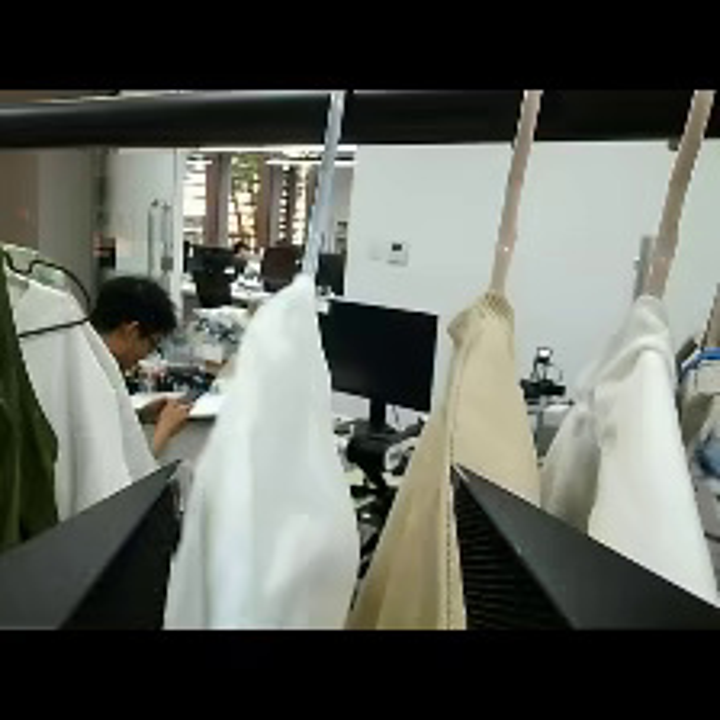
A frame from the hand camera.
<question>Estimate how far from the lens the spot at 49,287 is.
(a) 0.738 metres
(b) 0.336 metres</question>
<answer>(a)</answer>
